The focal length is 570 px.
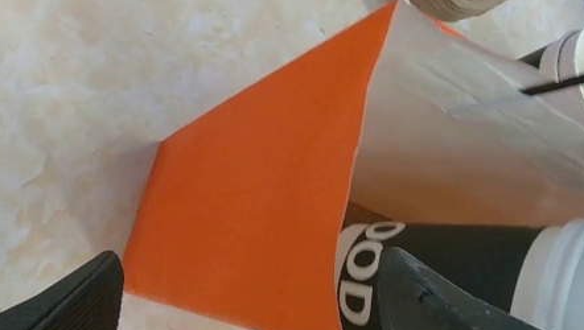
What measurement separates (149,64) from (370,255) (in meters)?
0.24

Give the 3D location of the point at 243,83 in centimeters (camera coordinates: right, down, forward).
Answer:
(-3.9, -6.4, 45.7)

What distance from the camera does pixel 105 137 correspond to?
39.2 centimetres

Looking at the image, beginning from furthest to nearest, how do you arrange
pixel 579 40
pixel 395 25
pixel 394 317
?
pixel 579 40, pixel 395 25, pixel 394 317

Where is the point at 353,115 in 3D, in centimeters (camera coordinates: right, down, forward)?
(1.9, -1.5, 18.3)

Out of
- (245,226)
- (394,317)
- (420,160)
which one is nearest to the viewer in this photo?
(394,317)

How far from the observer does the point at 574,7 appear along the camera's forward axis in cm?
70.3

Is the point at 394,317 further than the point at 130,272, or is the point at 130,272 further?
the point at 130,272

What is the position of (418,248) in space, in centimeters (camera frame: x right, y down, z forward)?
(5.4, 3.7, 25.1)

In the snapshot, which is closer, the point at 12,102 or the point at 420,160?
the point at 420,160

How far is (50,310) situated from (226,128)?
0.657ft

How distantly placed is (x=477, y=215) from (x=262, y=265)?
0.527 feet

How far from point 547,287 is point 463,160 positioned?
0.09m

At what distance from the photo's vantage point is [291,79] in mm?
237

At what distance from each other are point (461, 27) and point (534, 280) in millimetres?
438

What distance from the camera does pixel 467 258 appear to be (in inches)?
9.22

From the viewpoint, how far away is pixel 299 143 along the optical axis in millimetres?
211

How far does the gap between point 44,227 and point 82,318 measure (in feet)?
0.92

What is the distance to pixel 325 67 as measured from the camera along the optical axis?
214mm

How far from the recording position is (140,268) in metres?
0.34

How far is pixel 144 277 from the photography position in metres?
0.33

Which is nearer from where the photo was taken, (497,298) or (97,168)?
(497,298)

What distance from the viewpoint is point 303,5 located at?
499mm
